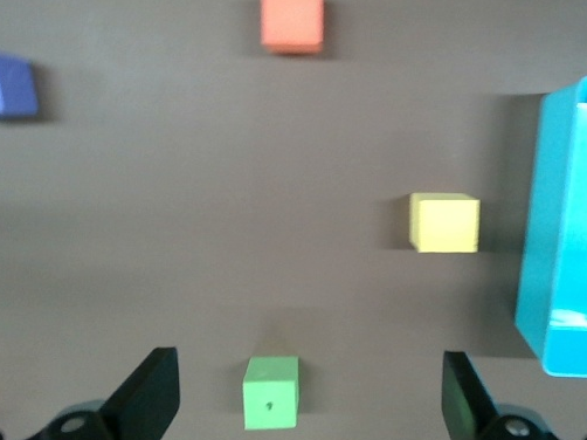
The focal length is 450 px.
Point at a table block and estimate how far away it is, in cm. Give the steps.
Location: (273, 376)
Endpoints: (271, 357), (271, 428)
Span in pixels = 428 - 357 = 71 px
True span ≈ 8.1 cm
Distance from the camera = focal length * true span / span in pixels = 450 * 8.1 / 71 = 51.3 cm
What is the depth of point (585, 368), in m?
0.503
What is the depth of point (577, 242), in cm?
56.9
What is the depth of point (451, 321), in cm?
58.4
